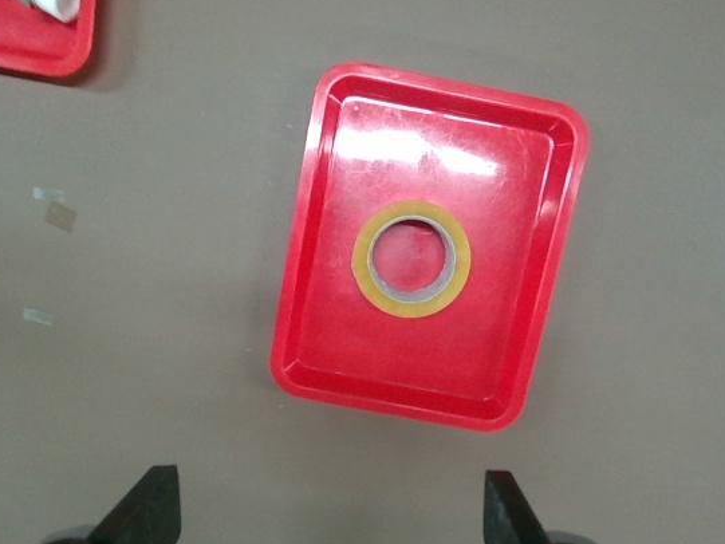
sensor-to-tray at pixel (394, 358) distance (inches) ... 22
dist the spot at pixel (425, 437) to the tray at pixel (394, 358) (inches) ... 4
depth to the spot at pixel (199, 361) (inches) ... 22
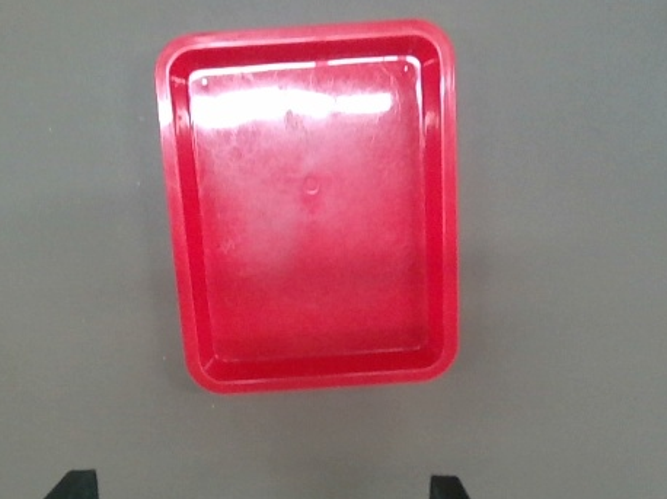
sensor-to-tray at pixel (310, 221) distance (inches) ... 22
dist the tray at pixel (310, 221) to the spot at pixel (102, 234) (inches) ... 8
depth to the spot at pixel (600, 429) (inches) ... 24
